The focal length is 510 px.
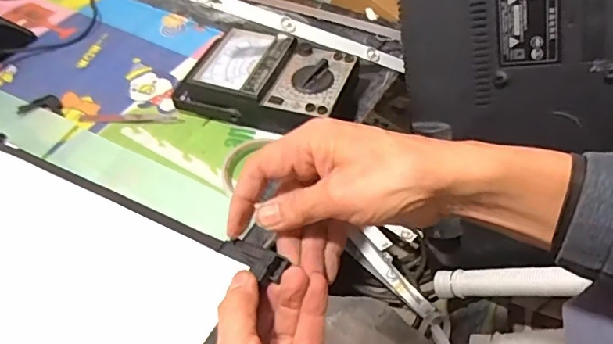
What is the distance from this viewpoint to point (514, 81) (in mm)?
525

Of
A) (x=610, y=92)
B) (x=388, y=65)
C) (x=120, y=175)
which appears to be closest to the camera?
(x=610, y=92)

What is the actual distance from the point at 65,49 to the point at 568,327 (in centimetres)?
66.0

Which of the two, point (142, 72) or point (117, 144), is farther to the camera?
point (142, 72)

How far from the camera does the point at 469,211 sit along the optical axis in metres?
0.309

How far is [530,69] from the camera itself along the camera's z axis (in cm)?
51.1

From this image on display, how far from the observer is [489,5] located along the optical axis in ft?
1.653

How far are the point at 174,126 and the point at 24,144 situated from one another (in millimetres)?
166

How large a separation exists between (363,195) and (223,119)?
30.4cm

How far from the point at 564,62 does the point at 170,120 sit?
41.8 centimetres

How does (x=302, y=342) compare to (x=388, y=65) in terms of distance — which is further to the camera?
(x=388, y=65)

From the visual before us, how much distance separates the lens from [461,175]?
0.290 m

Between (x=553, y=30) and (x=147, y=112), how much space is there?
437 millimetres

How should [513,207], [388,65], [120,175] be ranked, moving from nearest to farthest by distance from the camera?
1. [513,207]
2. [120,175]
3. [388,65]

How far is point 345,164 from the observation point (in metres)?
0.300

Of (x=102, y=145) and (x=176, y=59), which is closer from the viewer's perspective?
(x=102, y=145)

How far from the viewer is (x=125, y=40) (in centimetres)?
67.9

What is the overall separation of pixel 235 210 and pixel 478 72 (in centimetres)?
33.8

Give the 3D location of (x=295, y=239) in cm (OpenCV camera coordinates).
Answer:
(-0.8, 4.5, 33.8)

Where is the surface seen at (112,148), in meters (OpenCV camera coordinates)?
(-0.212, -0.025, 0.557)

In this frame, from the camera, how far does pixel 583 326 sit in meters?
0.381

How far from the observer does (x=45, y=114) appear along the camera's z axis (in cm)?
58.9

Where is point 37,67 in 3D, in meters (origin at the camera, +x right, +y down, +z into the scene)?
(-0.348, -0.135, 0.656)
